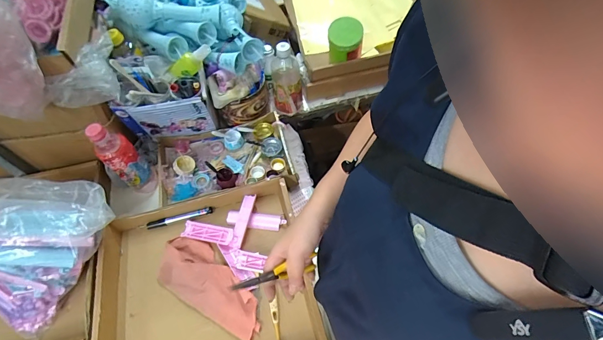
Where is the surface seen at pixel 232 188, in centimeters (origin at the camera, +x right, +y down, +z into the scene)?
(-14.6, 3.9, 69.3)

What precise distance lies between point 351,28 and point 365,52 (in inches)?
4.03

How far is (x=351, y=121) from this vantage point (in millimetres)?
1177

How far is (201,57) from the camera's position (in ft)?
2.162

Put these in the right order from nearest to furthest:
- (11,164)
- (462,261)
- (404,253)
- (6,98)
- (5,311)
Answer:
(462,261)
(404,253)
(6,98)
(5,311)
(11,164)

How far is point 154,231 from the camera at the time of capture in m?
0.688

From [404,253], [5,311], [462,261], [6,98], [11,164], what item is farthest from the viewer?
[11,164]

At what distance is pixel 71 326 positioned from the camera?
59.2 centimetres

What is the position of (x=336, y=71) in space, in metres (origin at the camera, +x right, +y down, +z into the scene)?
(0.088, -0.249, 0.828)

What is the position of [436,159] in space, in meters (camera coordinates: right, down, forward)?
(0.101, -0.008, 0.245)

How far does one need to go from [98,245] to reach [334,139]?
2.585 feet

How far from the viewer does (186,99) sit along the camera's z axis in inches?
25.83

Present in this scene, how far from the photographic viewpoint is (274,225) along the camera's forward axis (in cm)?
68.6

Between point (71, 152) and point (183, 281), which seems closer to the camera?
point (183, 281)

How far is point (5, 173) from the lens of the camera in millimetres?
688

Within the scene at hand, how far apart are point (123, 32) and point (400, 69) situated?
648 mm

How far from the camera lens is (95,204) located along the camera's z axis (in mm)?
560

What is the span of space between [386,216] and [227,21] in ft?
2.134

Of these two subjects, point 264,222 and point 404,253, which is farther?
point 264,222

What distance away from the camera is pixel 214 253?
657 millimetres

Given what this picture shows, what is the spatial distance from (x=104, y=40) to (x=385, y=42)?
2.151 feet

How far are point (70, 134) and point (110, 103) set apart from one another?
122mm
